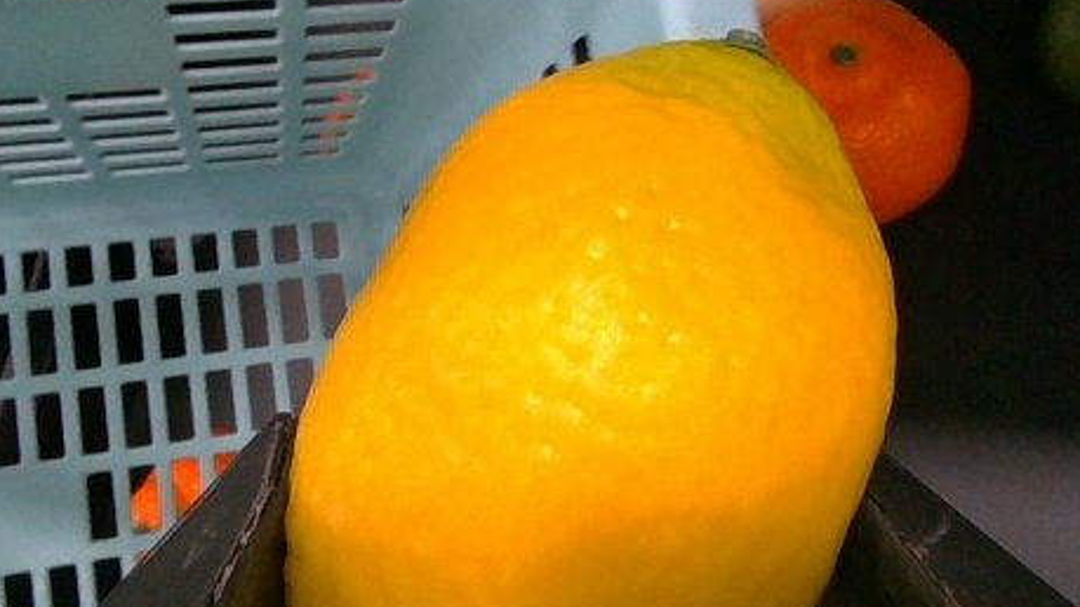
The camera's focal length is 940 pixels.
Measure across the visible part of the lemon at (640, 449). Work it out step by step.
Real span ~ 4.7 cm
Opposite edges: (354, 306), (838, 548)
Apparent span = sqrt((838 - 354)**2 + (548 - 306)**2) = 541 px
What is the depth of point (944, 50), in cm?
36.3
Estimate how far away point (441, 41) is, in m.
0.22
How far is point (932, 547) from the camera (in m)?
0.07
